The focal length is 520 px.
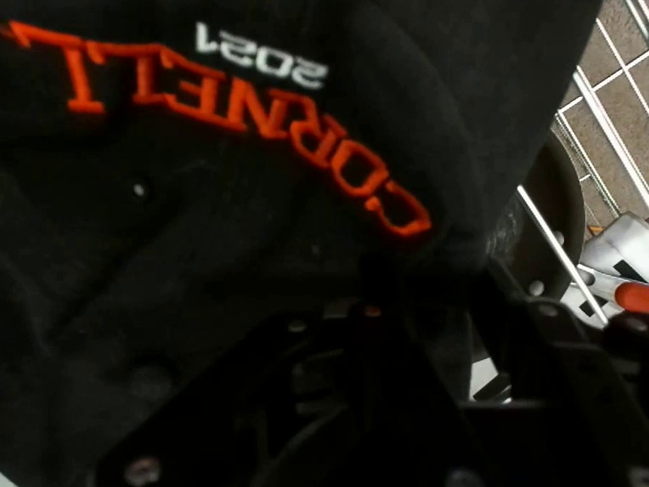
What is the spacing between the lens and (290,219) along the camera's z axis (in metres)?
0.147

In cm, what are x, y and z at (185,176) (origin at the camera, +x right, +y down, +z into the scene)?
(-3.9, -1.9, 14.7)

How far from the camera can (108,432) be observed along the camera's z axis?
177mm

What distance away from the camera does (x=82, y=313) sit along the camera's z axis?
0.162 meters

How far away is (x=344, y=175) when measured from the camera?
0.140 meters

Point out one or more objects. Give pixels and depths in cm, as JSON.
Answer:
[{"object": "black cap", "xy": [201, 187], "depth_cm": 14.6}]

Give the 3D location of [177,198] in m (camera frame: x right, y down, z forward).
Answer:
(-0.042, -0.013, 0.149)

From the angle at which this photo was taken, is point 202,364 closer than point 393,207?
No

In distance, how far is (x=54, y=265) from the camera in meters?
0.157

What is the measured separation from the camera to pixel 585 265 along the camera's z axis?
0.431 metres

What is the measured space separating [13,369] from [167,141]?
0.098m

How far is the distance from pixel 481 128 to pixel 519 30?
2.5cm

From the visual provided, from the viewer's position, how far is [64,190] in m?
0.150

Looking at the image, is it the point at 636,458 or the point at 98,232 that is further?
the point at 98,232

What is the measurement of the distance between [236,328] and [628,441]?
0.371 feet

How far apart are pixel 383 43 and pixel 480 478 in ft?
0.317

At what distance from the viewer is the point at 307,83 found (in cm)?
13.0

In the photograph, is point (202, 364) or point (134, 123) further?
point (202, 364)
